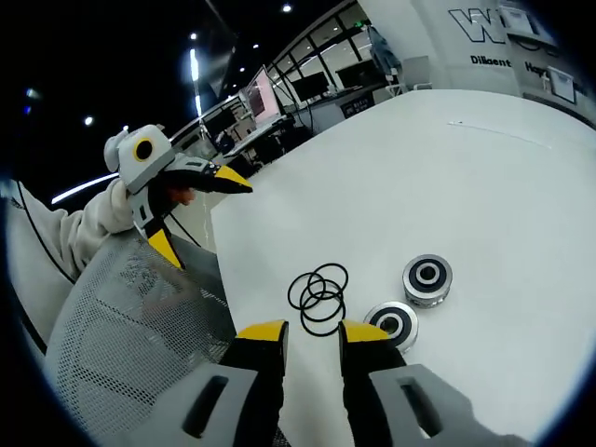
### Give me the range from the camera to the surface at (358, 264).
7.6in

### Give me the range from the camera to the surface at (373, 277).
6.9in

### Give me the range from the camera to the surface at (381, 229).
8.4in

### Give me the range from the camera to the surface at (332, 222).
10.4in

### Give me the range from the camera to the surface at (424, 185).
9.0in

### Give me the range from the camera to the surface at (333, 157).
17.3in

